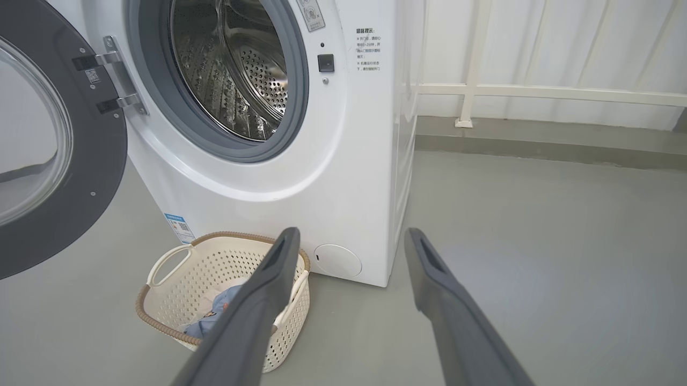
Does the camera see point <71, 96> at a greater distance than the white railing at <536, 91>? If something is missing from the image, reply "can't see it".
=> no
